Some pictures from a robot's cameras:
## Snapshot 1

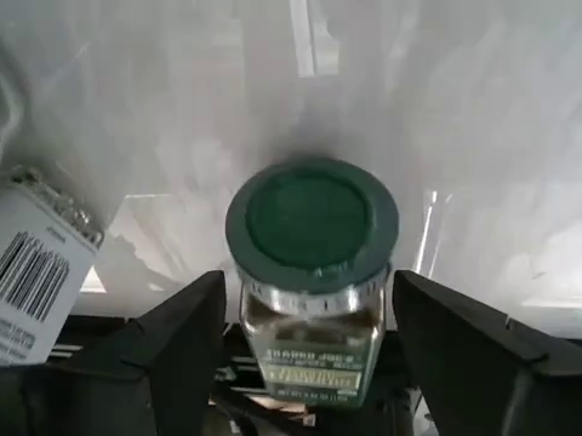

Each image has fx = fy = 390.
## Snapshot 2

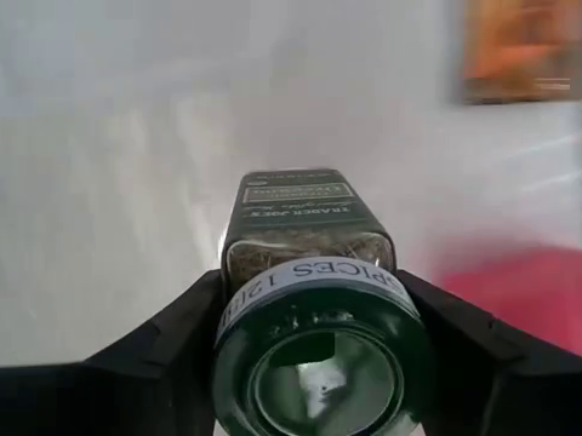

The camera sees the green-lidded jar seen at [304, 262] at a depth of 8.0 cm.
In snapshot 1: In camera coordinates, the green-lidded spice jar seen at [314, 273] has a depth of 9.0 cm.
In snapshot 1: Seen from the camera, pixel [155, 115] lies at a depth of 11.3 cm.
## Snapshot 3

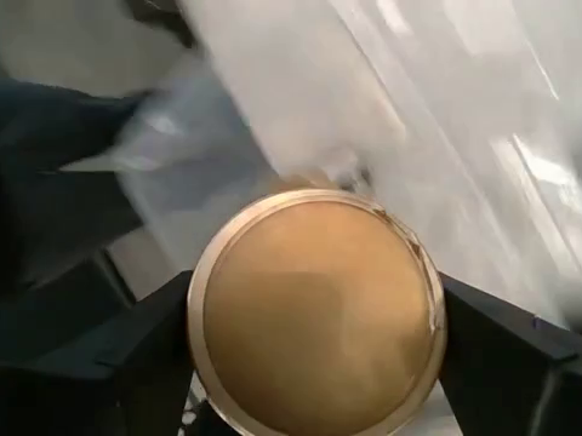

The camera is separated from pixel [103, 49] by 146.7 cm.
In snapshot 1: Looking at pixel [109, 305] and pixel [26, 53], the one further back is pixel [109, 305].
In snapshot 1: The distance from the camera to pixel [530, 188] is 12.1 cm.
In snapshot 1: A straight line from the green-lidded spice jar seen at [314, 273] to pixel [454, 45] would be 6.1 cm long.
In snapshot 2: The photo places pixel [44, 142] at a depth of 25.9 cm.
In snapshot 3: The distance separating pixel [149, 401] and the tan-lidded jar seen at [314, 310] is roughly 4.1 cm.
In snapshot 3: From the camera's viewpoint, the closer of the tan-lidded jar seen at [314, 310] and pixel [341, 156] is the tan-lidded jar seen at [314, 310].
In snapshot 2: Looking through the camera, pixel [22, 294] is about 27.5 cm away.
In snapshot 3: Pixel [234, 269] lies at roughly 9.4 cm from the camera.
